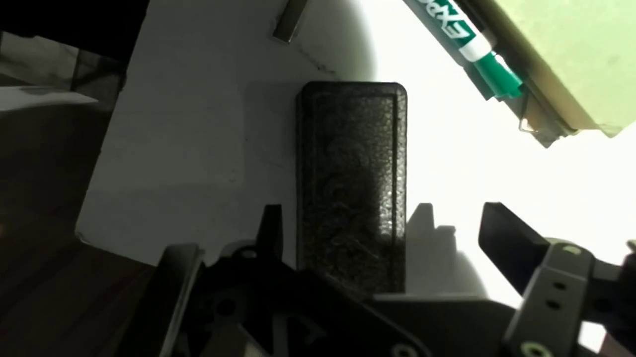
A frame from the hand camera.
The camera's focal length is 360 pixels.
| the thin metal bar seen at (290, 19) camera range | 18.8 centimetres. |
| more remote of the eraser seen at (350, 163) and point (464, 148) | Point (464, 148). |
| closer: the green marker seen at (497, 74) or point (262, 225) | Point (262, 225). |
